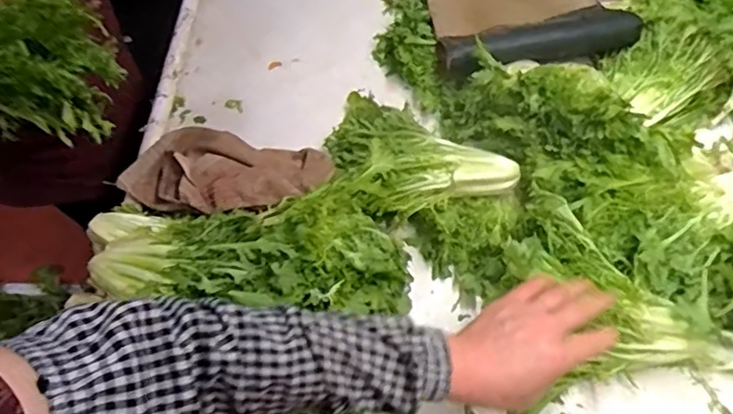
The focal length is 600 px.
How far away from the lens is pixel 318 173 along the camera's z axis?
73.7 cm

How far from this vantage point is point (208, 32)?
3.089 feet

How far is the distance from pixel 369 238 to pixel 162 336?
301mm

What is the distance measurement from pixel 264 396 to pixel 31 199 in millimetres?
825

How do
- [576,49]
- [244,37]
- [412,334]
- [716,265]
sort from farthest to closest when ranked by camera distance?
[244,37] → [576,49] → [716,265] → [412,334]

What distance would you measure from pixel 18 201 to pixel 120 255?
589 mm

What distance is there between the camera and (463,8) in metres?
0.906

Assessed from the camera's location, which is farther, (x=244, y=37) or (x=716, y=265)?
(x=244, y=37)

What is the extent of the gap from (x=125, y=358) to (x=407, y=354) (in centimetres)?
20.1

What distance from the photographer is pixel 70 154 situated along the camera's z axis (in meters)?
1.033

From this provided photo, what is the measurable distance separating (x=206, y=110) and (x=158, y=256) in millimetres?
331

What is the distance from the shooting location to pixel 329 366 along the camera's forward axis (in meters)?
0.430

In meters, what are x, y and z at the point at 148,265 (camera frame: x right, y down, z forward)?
(-0.208, 0.056, 0.571)

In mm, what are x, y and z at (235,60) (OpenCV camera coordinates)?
(-199, -222, 908)

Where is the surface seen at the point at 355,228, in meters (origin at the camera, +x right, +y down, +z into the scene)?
(-0.012, 0.024, 0.656)

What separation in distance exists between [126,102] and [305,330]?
83.9 centimetres

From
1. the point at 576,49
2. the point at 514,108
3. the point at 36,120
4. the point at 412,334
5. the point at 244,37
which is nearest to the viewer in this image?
the point at 412,334

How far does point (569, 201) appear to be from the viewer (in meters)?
0.669

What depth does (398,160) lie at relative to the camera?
2.297ft

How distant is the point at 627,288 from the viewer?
60.0 cm

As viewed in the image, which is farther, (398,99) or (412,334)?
(398,99)

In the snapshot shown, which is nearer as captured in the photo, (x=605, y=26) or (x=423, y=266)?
(x=423, y=266)

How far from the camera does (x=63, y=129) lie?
22.73 inches
